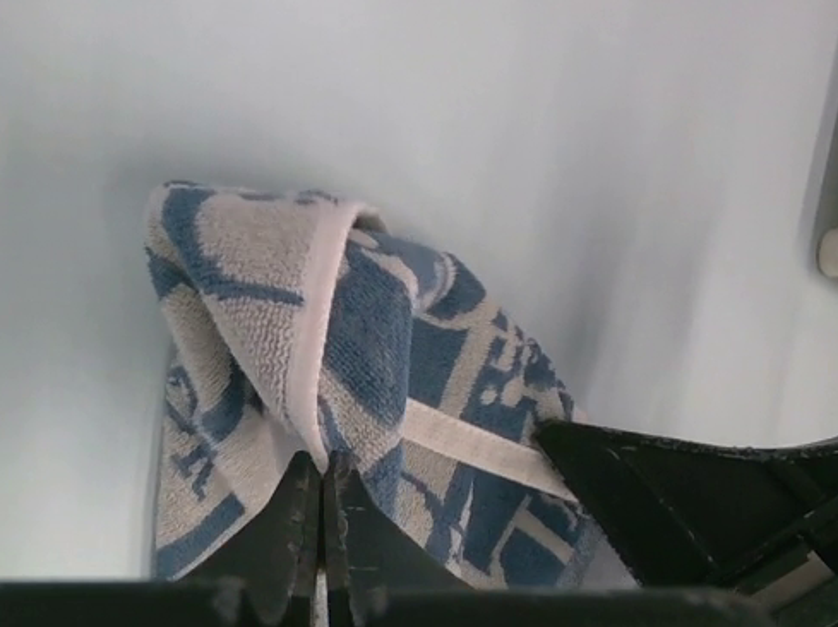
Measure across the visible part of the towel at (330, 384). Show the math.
Physical size ≈ 15.1 cm
Edges: (166, 379), (566, 392)
Size in the image = √((566 − 166)² + (392 − 379)²) = 400 px
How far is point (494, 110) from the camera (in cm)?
28.4
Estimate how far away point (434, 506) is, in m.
0.259
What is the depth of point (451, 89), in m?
0.272
